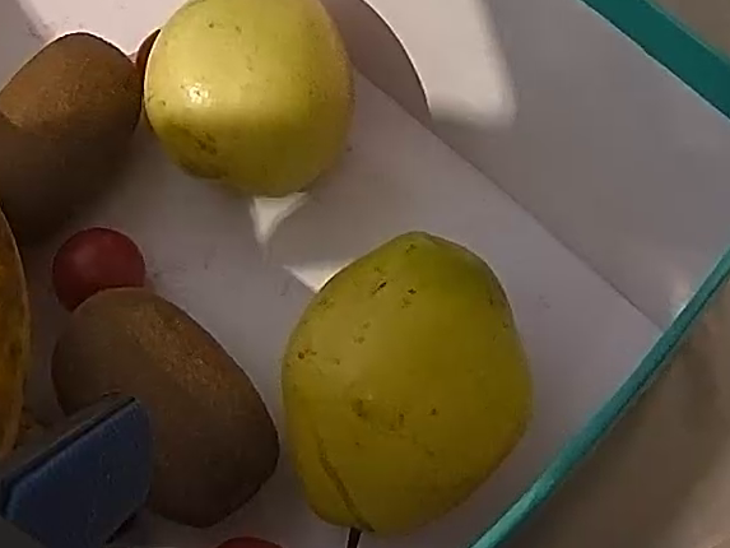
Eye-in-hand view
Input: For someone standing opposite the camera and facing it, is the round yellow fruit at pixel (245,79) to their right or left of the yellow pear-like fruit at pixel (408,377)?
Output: right
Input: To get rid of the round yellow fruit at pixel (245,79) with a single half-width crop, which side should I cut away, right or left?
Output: left
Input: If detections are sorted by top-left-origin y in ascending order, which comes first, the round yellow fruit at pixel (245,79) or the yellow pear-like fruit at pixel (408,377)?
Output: the round yellow fruit
